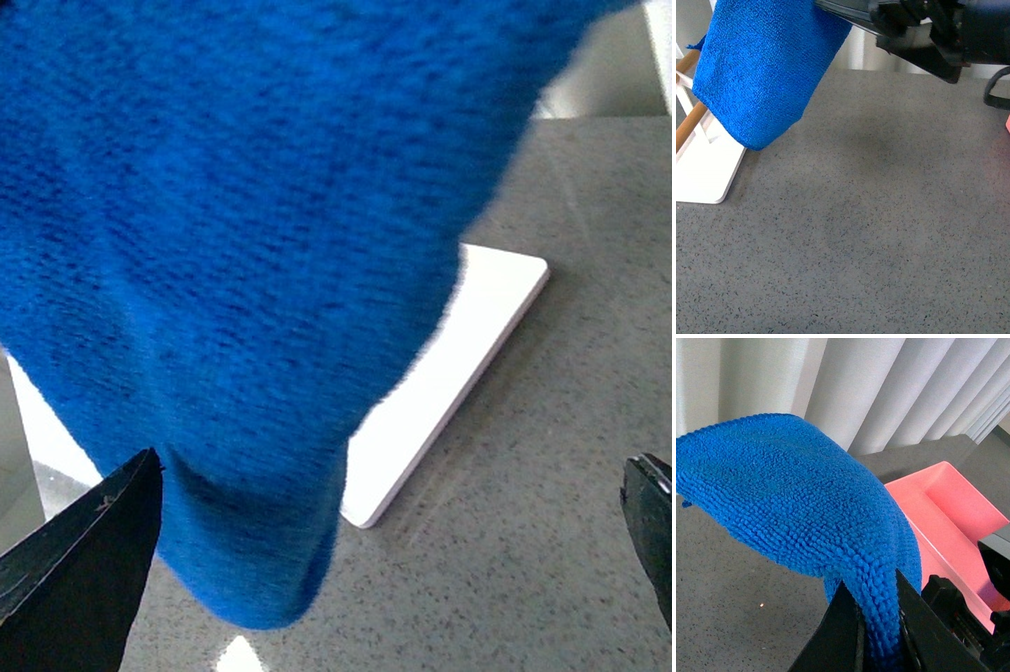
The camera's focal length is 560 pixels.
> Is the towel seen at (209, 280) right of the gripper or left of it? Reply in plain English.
Confirmed: left.
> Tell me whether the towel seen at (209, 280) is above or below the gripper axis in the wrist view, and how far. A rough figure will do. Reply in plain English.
You need 0.04m up.
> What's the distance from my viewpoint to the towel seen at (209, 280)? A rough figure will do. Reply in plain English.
0.07m from the camera.
